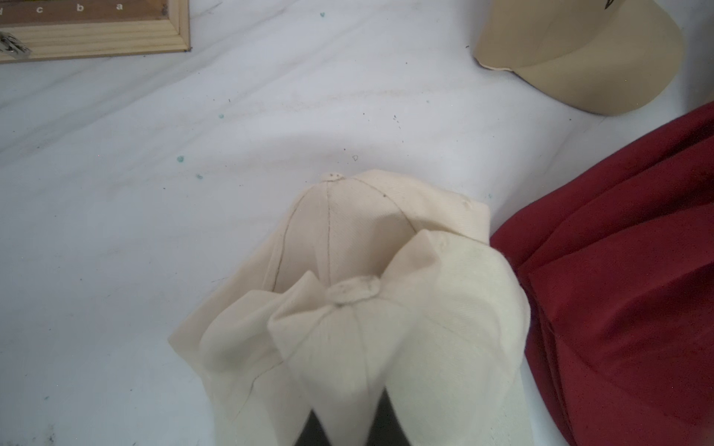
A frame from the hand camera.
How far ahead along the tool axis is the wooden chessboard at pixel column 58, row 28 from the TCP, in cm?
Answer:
14.9
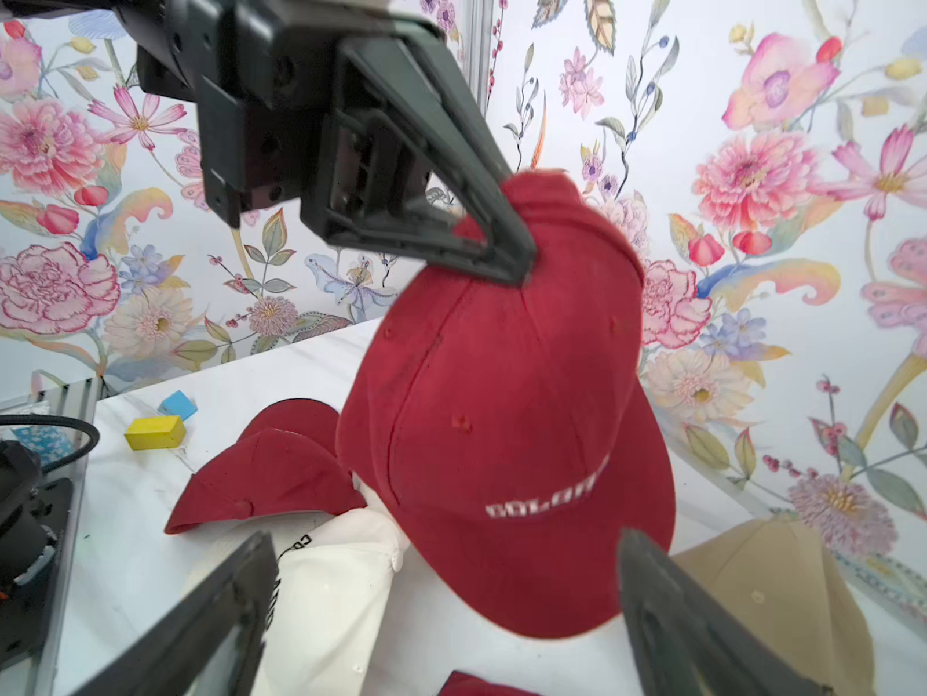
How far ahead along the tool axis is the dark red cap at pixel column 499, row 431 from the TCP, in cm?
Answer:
4.2
